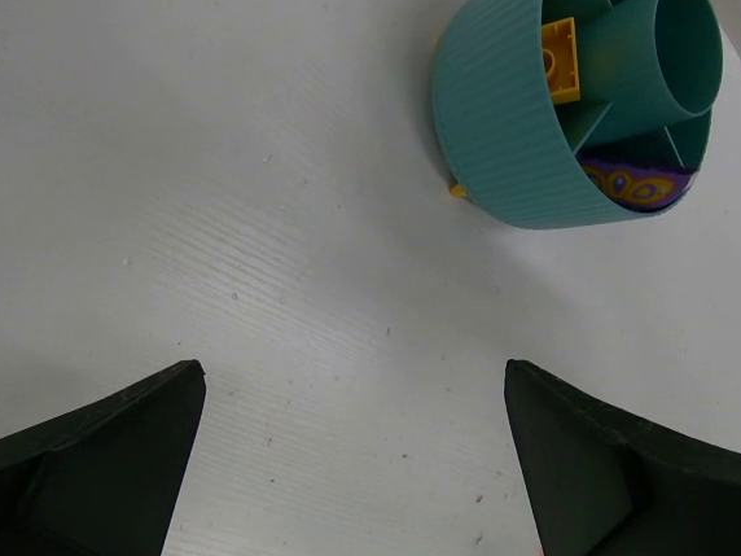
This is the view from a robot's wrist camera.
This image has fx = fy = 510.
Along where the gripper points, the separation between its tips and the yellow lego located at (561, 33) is sixteen centimetres.
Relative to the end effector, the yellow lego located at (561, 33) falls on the right.
